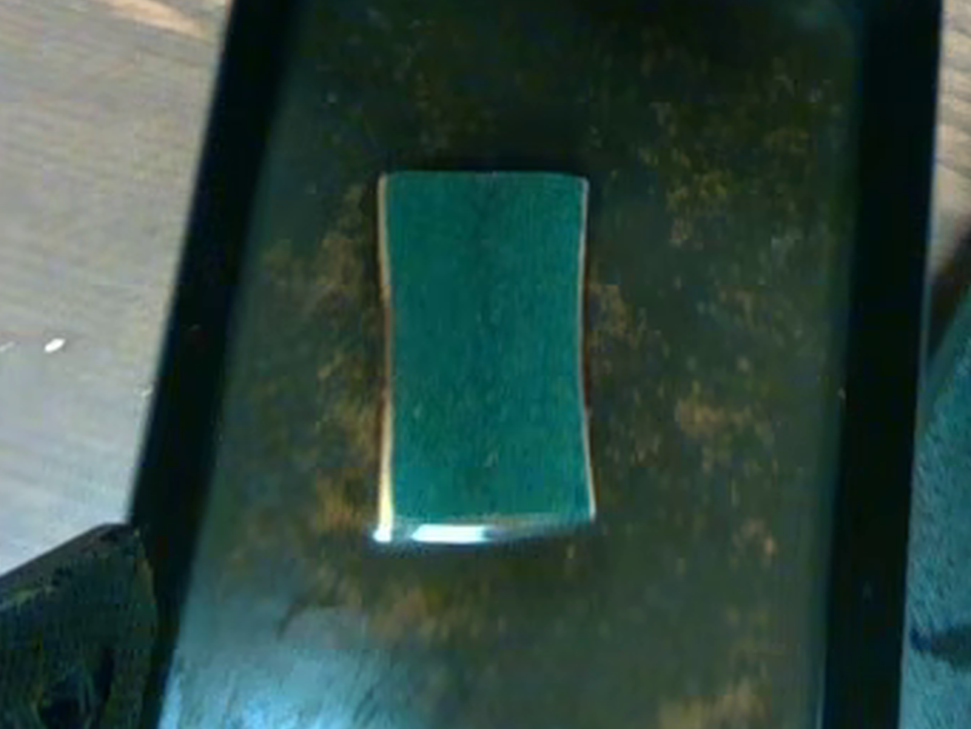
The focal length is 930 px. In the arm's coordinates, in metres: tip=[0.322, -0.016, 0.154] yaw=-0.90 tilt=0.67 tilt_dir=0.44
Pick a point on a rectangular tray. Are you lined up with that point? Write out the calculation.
Rectangular tray: at (528, 4)
Where the gripper would land, going straight down: (490, 493)
Gap right in the picture ≈ 0.009 m
Gap up in the picture ≈ 0.141 m
Picture right, in the arm's axes = (cos(yaw), sin(yaw)) = (cos(-0.90), sin(-0.90)) = (0.622, -0.783)
Picture up, in the arm's axes = (-sin(yaw), cos(yaw)) = (0.783, 0.622)
Move = gap right * picture right + gap up * picture up = 0.009 * (0.622, -0.783) + 0.141 * (0.783, 0.622) = (0.116, 0.081) m
New position = tip + move = (0.322, -0.016) + (0.116, 0.081) = (0.438, 0.065) m
Length of the move = sqrt(0.116^2 + 0.081^2) = 0.141 m
Lined up (within 0.02 m)? 0.141 >= 0.02, so no
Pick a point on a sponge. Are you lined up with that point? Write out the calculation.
Sponge: at (485, 420)
Where the gripper would land, going straight down: (490, 493)
Gap right in the picture ≈ -0.001 m
Gap up in the picture ≈ 0.018 m
Picture right, in the arm's axes = (cos(yaw), sin(yaw)) = (cos(-0.90), sin(-0.90)) = (0.622, -0.783)
Picture up, in the arm's axes = (-sin(yaw), cos(yaw)) = (0.783, 0.622)
Move = gap right * picture right + gap up * picture up = -0.001 * (0.622, -0.783) + 0.018 * (0.783, 0.622) = (0.013, 0.012) m
New position = tip + move = (0.322, -0.016) + (0.013, 0.012) = (0.335, -0.004) m
Length of the move = sqrt(0.013^2 + 0.012^2) = 0.018 m
Lined up (within 0.02 m)? 0.018 < 0.02, so yes
